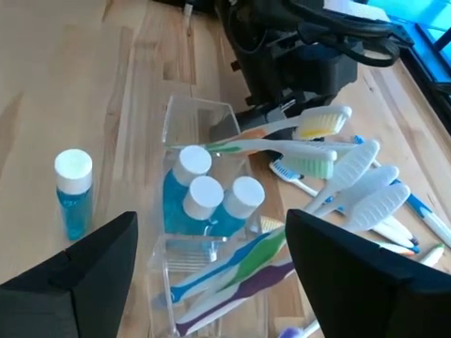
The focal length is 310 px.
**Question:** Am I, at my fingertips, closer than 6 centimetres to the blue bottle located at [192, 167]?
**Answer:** No

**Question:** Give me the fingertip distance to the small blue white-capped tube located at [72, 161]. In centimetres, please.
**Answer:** 11.4 centimetres

